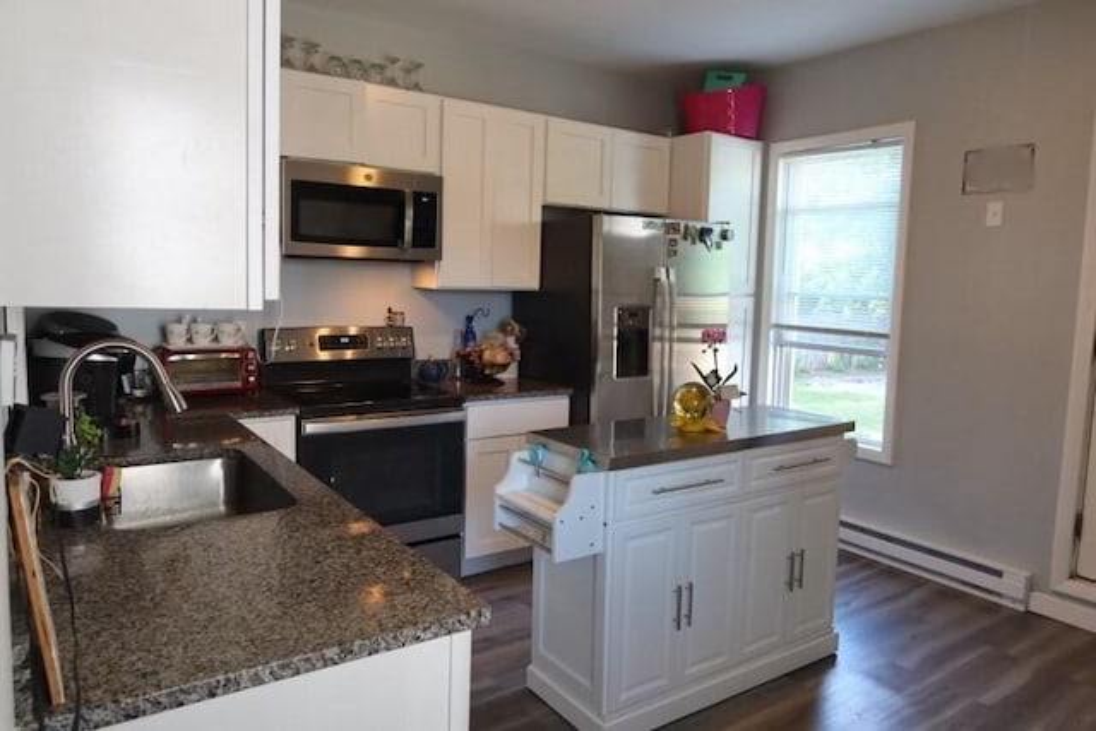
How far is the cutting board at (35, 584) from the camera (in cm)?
89.3
